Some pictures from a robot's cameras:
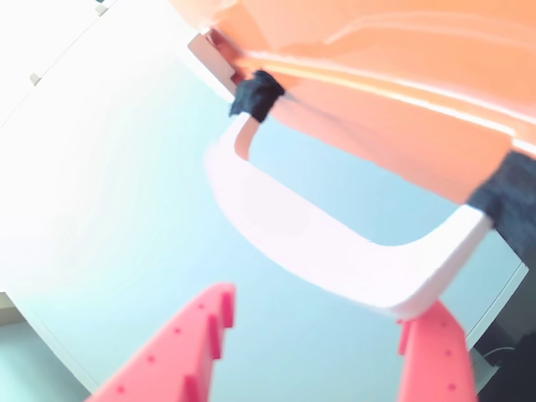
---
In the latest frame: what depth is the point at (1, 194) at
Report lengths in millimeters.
About 415 mm.
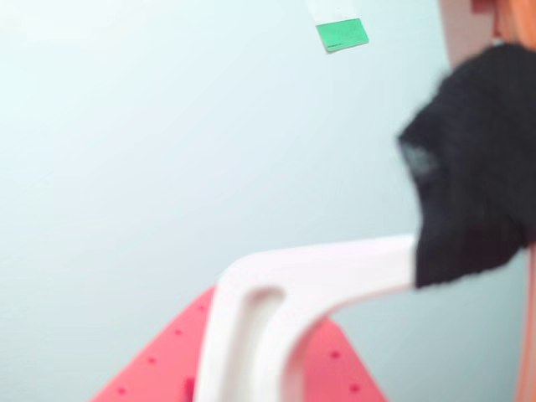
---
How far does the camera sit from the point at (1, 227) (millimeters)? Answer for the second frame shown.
About 426 mm.
